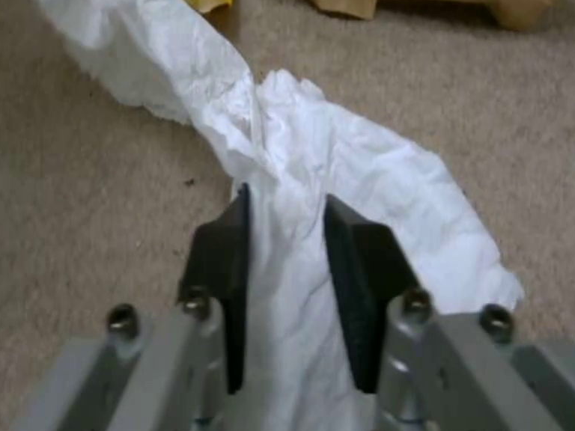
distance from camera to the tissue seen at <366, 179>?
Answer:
about 0.141 m
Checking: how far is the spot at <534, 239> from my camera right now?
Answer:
about 0.161 m
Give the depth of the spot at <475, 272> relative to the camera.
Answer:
about 0.126 m
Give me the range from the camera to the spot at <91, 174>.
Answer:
about 0.149 m
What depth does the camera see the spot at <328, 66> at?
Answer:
about 0.200 m
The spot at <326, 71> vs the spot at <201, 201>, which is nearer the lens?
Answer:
the spot at <201, 201>
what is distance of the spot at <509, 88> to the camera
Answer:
about 0.206 m
